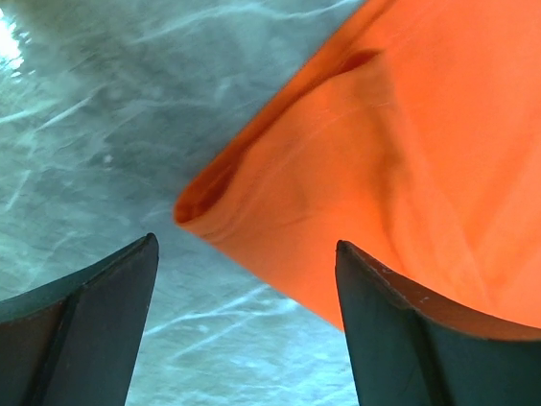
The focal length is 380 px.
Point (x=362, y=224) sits 8.3 inches from the camera.
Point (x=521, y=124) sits 8.2 inches from the camera.
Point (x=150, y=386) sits 9.2 inches from the camera.
